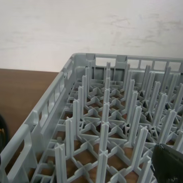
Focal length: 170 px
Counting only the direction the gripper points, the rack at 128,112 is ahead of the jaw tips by 0.23 metres.
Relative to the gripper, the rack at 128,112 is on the right.
